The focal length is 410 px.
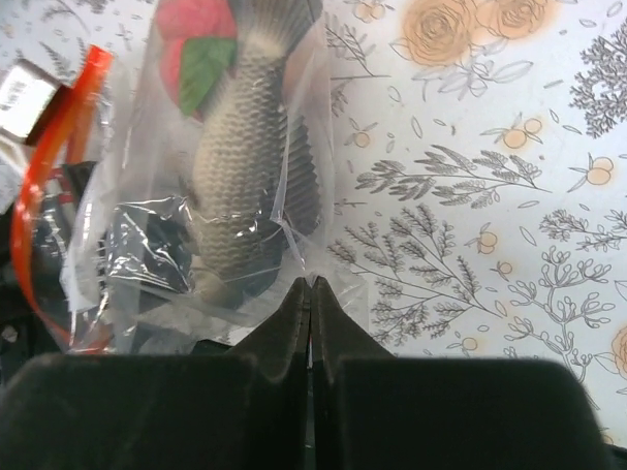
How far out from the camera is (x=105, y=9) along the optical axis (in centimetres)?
30.8

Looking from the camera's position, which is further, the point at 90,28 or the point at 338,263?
the point at 90,28

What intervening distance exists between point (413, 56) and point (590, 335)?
19.3 centimetres

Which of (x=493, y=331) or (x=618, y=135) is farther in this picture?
(x=493, y=331)

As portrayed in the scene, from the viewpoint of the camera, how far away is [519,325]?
0.807 feet

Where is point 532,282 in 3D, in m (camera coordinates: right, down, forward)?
(0.130, 0.028, 0.239)

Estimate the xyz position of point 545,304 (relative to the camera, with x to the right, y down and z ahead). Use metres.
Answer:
(0.138, 0.041, 0.238)

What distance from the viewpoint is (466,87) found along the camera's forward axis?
23.1 centimetres

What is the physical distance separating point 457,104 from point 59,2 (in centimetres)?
31.9

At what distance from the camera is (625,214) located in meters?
0.216

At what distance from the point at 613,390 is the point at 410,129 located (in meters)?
0.195

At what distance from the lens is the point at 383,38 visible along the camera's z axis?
242mm

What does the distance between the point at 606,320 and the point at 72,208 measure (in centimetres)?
31.4

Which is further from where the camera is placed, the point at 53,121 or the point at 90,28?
the point at 90,28

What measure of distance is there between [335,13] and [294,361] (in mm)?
237

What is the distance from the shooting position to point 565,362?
0.240 metres

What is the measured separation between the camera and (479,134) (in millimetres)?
234

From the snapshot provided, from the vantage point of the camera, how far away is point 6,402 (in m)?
0.032

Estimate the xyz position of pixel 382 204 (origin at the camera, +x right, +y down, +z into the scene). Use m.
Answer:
(0.045, -0.020, 0.261)

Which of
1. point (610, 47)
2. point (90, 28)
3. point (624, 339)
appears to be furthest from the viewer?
point (90, 28)

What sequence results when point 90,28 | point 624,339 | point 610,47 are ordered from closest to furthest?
point 610,47 < point 624,339 < point 90,28

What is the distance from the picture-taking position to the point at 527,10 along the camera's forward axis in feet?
0.703

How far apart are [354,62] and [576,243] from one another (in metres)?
0.168
